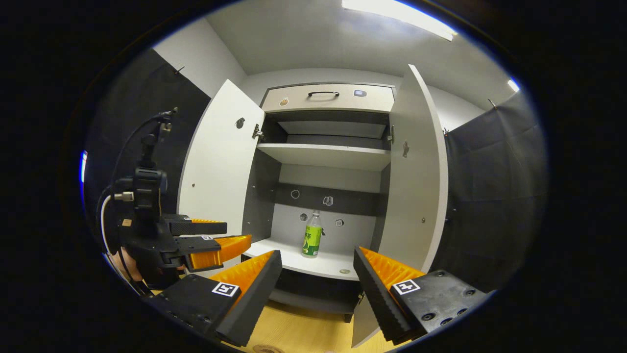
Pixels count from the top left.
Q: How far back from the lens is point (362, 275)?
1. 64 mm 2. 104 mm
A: 2.
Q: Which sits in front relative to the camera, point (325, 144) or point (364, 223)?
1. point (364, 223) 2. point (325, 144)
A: 1.
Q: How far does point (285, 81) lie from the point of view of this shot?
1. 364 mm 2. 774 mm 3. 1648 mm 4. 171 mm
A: 3.
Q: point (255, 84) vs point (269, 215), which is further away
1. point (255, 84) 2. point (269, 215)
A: 1.
